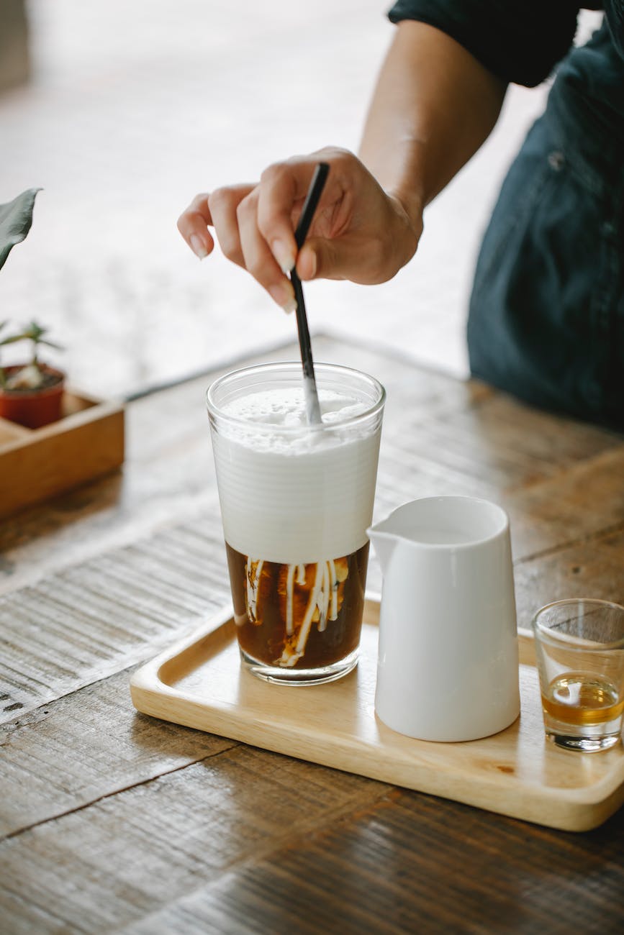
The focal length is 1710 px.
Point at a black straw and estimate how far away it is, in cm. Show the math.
Position in the image: (299, 293)
Endpoints: (309, 423), (320, 162)
Span in the image = sqrt((320 - 309)^2 + (423 - 162)^2) = 261 px
Physical span: about 12.5 cm
Distance = focal length * physical span / span in the image = 1710 * 12.5 / 261 = 81.9 cm
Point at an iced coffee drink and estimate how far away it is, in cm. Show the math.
Position in the image: (296, 513)
Endpoints: (294, 364), (299, 681)
Span in the image = sqrt((299 - 294)^2 + (681 - 364)^2) = 317 px
Physical span: about 15.4 cm
Distance = focal length * physical span / span in the image = 1710 * 15.4 / 317 = 83.1 cm
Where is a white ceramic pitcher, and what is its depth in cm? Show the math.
Position in the image: (447, 620)
Endpoints: (443, 496), (449, 739)
Span in the image = sqrt((449 - 443)^2 + (739 - 496)^2) = 243 px
Physical span: about 11.4 cm
Distance = focal length * physical span / span in the image = 1710 * 11.4 / 243 = 80.2 cm
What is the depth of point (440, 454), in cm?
115.1
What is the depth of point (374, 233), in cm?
96.1
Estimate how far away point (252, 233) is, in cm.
86.0
